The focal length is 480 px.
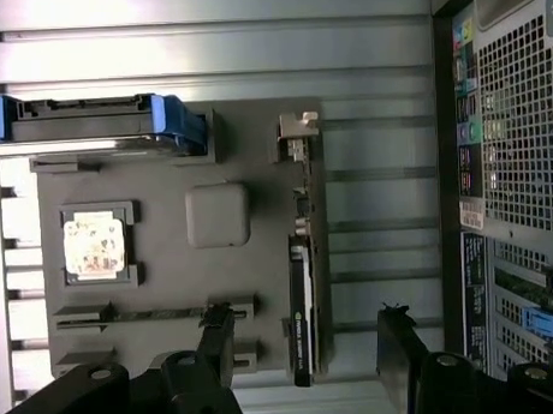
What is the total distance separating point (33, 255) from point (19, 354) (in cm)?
8.0

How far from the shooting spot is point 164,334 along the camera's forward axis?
0.37 meters

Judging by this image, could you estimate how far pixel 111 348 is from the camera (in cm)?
37.0

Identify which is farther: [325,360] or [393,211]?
[393,211]

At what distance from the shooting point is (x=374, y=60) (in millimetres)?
361

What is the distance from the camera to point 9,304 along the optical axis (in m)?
0.37

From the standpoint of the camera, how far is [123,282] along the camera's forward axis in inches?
13.98

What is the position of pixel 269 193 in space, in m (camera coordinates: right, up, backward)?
(-0.005, 0.011, -0.365)

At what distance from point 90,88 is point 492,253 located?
32.9cm

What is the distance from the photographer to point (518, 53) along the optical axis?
257 millimetres

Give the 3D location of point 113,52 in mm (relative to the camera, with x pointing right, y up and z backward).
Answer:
(-126, 120, -358)

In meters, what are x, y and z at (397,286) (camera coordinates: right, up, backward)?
(0.096, -0.062, -0.377)

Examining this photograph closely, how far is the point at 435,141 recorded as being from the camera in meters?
0.37

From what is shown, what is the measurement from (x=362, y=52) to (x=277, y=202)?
0.13 m

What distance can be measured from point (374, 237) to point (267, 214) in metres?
0.09

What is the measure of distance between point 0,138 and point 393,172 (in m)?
0.27

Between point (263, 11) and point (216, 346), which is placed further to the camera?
point (263, 11)

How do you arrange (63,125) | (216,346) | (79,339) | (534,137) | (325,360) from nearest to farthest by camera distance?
(216,346), (63,125), (534,137), (325,360), (79,339)

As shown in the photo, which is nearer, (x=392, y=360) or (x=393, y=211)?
(x=392, y=360)

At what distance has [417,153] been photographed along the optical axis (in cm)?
36.7

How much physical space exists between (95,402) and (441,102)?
1.056 ft

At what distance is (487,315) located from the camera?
1.180 ft

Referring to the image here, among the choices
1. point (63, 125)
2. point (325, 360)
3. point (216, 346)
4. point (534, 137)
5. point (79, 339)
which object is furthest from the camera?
point (79, 339)
